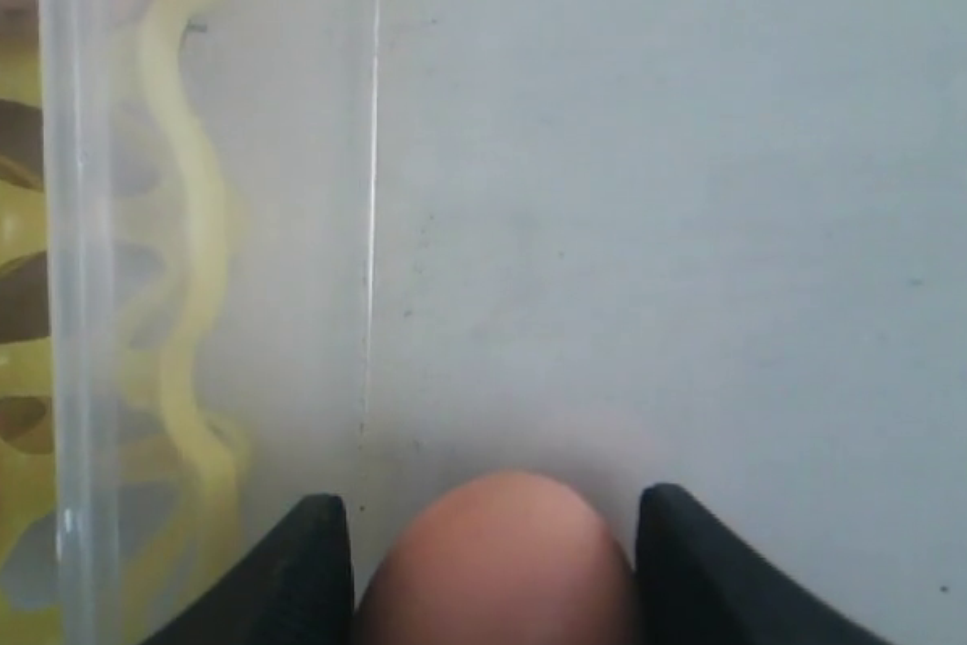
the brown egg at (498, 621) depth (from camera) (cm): 10
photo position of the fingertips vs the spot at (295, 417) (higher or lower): lower
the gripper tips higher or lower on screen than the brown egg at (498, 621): higher
